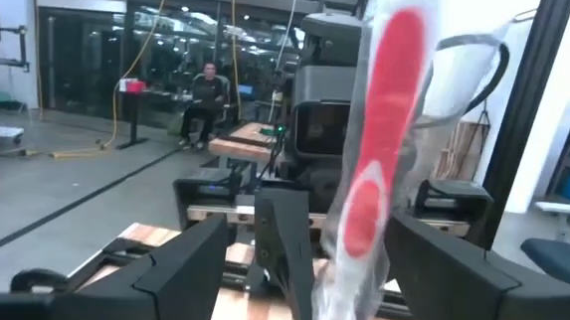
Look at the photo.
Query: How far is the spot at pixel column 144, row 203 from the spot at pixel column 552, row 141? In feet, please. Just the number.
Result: 14.4
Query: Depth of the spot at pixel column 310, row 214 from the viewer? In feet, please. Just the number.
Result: 0.6
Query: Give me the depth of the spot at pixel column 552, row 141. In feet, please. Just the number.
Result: 12.0
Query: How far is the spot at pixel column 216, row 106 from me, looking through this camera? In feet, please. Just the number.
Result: 13.1
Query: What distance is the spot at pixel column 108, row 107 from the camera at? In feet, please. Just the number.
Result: 15.4
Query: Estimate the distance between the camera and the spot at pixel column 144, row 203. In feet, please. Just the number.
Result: 9.2
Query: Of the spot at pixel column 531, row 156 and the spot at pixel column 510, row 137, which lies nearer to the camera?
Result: spot at pixel column 510, row 137
